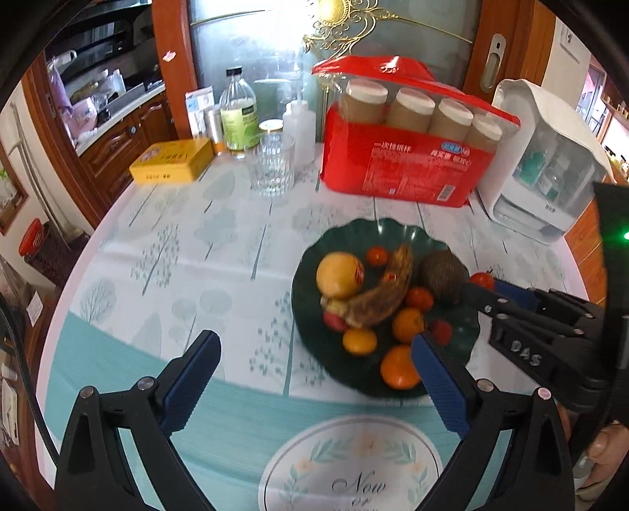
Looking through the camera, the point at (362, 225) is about 0.329 metres away.
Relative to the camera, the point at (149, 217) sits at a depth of 0.366 metres.
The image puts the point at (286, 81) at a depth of 0.408 metres.
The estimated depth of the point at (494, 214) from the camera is 0.378 metres.
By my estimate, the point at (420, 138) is 0.278 metres from the camera.
